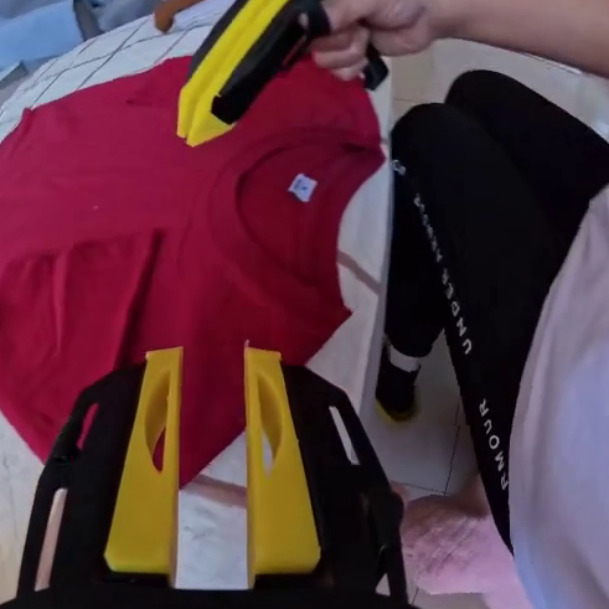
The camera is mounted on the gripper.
Which has the larger depth value, the point at <56, 278> or the point at <9, 72>?
point at <9, 72>

How much farther off is the point at <25, 319> than the point at <119, 536>? I need it in centimetres. Number only.
17.4

Need to know the nearer one: the point at <204, 382> or the point at <87, 65>.
point at <204, 382>

Need depth of the point at <390, 412> from the camera. I need it in centimetres. Number only.
71.4

Measure the point at <56, 278> to the point at <119, 536>, straight line. I need it in centimetres. Number only.
26.5

